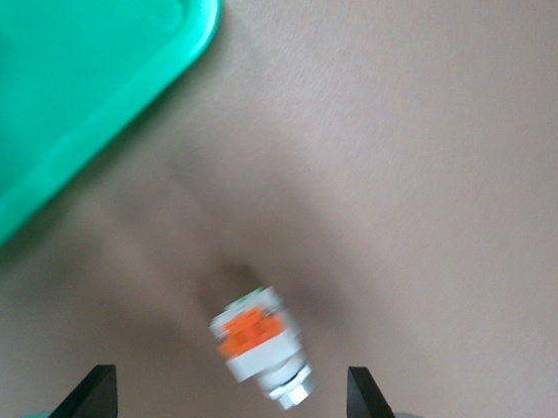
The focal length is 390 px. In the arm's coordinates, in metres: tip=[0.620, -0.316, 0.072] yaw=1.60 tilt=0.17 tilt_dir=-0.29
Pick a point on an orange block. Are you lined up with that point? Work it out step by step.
Orange block: at (260, 345)
Going straight down, the gripper lands at: (243, 318)
Gap right in the picture ~ 0.009 m
Gap up in the picture ~ -0.016 m
Picture right, in the arm's axes = (cos(yaw), sin(yaw)) = (cos(1.60), sin(1.60)) = (-0.029, 1.000)
Picture up, in the arm's axes = (-sin(yaw), cos(yaw)) = (-1.000, -0.029)
Move = gap right * picture right + gap up * picture up = 0.009 * (-0.029, 1.000) + (-0.016) * (-1.000, -0.029) = (0.016, 0.009) m
New position = tip + move = (0.620, -0.316) + (0.016, 0.009) = (0.636, -0.307) m
Distance to move = sqrt(0.016**2 + 0.009**2) = 0.018 m
Lined up (within 0.02 m)? 0.018 < 0.02, so yes
